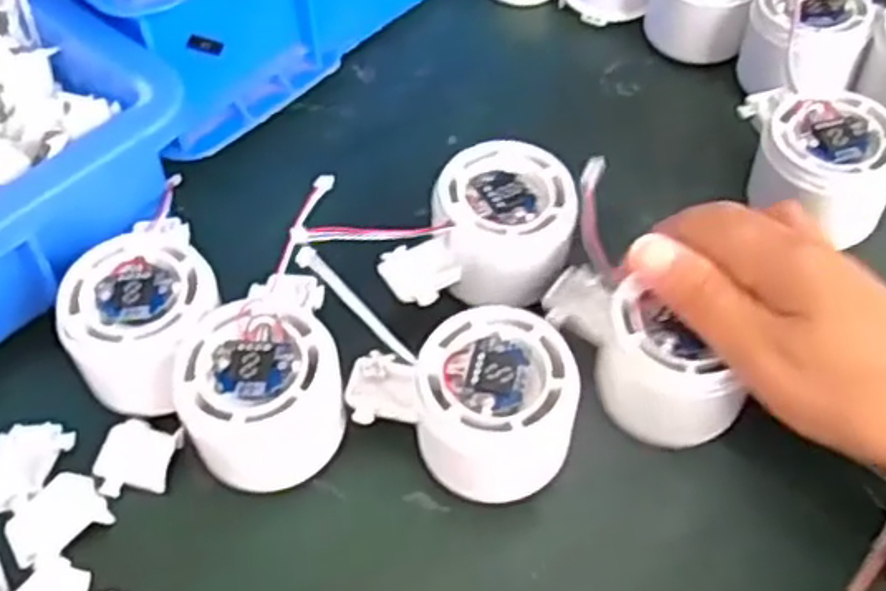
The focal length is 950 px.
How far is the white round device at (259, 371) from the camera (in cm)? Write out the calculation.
Edge pixels: (273, 277), (273, 494)
Actual span ≈ 8.2 cm
Apparent span = 494 − 277 = 217 px
Depth = focal length × actual span / apparent span = 950 × 8.2 / 217 = 35.9 cm
